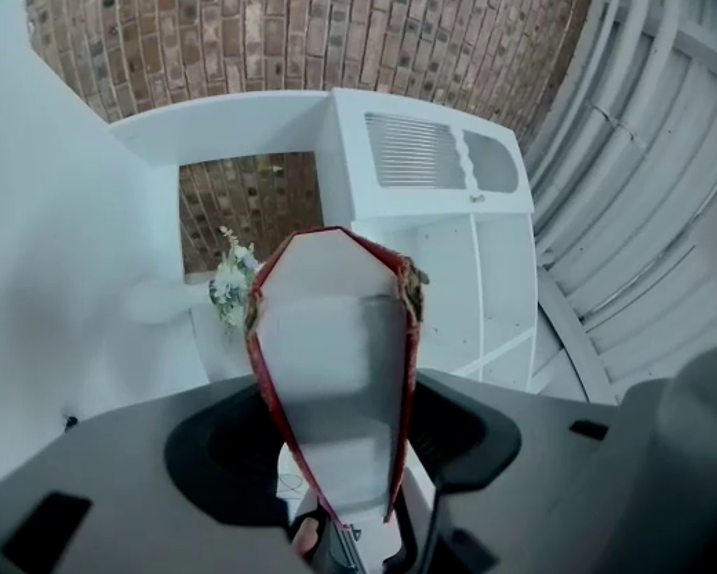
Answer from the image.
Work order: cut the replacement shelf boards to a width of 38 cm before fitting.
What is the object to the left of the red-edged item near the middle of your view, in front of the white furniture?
It is a bunch of white flowers with green leaves.
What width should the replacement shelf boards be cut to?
The replacement shelf boards should be cut to a width of 38 cm.
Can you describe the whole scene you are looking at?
A wide-angle view shows a white room with a brick-patterned surface along the top and white shelving in the middle. There are flowers to the left of centre and pale ridged panelling on the right. The dark parts of a gripper fill the bottom, with a pale, red-edged object between them.
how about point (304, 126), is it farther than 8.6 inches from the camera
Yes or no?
Yes.
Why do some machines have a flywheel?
A flywheel stores rotational energy and helps keep the machine's speed steady.
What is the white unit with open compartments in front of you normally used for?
Storing and displaying things
